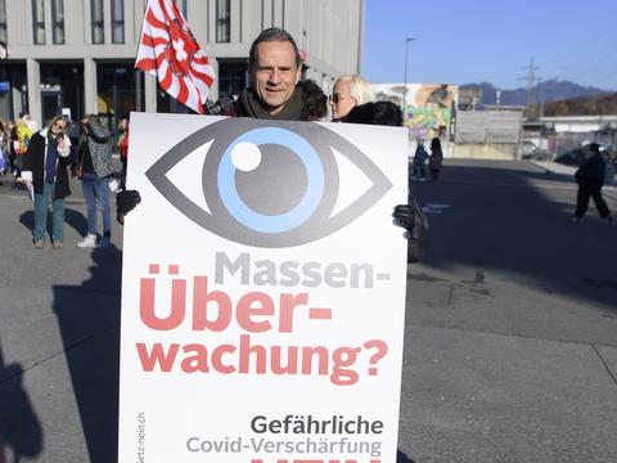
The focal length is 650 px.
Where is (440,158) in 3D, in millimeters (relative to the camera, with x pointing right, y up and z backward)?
(4630, 2556, -23008)

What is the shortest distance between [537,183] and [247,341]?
925 inches

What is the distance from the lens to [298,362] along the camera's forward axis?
2355mm

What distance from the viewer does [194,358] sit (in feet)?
7.65

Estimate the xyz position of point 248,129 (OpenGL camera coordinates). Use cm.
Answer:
(-22, 37, -235)

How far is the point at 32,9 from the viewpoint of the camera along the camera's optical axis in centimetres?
3064

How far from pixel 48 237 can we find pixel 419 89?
6972cm

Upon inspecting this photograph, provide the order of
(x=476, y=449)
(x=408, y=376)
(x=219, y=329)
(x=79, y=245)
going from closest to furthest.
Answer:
(x=219, y=329)
(x=476, y=449)
(x=408, y=376)
(x=79, y=245)

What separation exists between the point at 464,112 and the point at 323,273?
57.8m

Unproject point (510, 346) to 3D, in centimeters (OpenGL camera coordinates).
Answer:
(161, -92, -524)

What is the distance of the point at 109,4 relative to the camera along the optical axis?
30.2 m

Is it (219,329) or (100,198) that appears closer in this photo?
(219,329)

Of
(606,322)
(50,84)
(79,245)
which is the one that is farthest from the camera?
(50,84)

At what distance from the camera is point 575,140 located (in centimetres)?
5535

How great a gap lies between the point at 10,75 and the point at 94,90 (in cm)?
524

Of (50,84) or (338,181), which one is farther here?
(50,84)

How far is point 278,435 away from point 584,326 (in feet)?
14.6

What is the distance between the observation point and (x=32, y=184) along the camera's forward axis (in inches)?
343

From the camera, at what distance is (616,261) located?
914cm

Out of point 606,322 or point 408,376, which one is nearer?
point 408,376

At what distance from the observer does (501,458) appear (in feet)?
11.1

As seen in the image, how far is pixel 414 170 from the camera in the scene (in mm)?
26625

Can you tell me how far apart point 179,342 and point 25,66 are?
3403 centimetres
